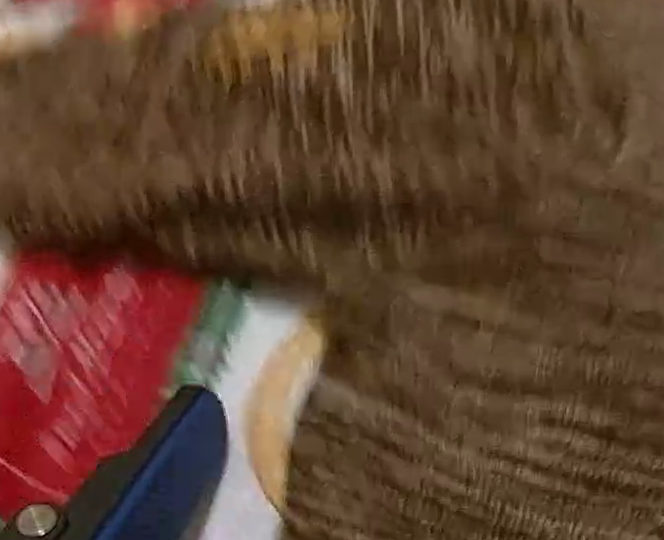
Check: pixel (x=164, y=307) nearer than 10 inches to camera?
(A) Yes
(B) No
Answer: (A)
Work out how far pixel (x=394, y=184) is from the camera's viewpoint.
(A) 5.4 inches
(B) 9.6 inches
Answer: (A)
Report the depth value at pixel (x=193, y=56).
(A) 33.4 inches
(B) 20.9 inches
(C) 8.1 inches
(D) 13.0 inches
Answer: (C)
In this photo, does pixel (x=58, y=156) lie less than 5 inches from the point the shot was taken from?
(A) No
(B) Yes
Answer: (A)
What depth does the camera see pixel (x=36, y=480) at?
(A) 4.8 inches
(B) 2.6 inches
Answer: (A)
